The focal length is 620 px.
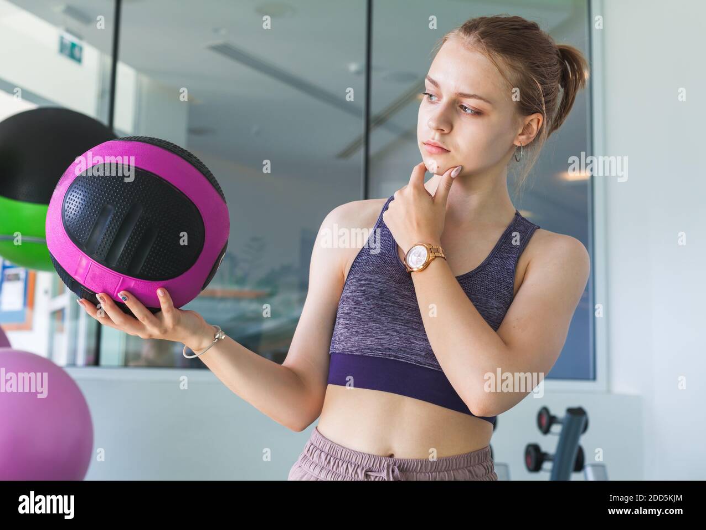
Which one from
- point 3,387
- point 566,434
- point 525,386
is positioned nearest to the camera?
point 525,386

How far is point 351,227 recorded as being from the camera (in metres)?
1.13

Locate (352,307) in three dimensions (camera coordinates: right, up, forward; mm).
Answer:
(-1, -70, 1009)

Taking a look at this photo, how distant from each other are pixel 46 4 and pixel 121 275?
3.62m

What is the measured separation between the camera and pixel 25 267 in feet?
7.31

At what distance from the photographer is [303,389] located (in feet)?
3.45

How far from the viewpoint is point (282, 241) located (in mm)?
3596

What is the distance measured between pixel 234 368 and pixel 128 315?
181 mm

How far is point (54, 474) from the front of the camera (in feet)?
6.24

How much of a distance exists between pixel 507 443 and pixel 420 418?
2373 mm

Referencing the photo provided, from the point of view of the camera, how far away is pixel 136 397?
302 cm

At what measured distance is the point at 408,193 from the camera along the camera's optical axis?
103 cm

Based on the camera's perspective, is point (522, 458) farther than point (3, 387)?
Yes

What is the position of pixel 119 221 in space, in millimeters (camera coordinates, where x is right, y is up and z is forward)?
(-343, 64, 913)

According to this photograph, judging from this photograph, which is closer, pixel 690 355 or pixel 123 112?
pixel 690 355

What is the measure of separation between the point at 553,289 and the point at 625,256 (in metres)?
2.64

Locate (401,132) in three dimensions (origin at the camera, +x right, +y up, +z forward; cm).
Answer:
(29, 78, 370)

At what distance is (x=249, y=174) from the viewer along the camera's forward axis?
3668mm

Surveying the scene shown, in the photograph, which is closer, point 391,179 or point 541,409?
point 541,409

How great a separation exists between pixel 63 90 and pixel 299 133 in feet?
4.61

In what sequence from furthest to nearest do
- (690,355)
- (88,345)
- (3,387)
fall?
(88,345)
(690,355)
(3,387)

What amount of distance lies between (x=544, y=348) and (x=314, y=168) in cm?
285

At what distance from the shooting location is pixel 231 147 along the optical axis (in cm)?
370
